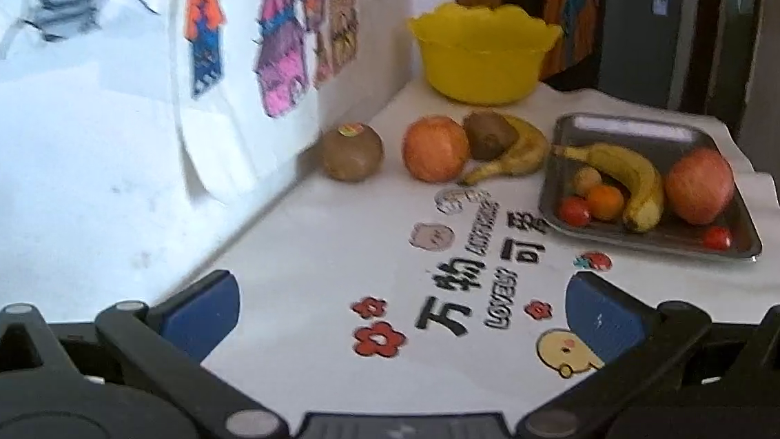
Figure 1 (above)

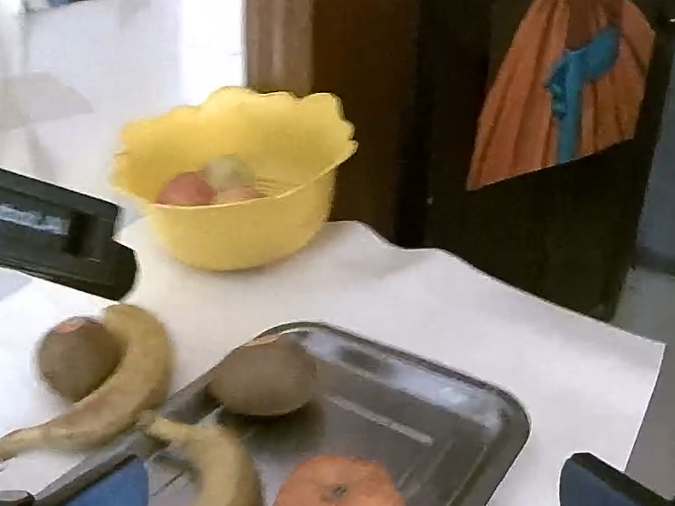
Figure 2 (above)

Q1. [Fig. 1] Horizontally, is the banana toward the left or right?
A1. right

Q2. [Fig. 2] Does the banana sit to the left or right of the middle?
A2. left

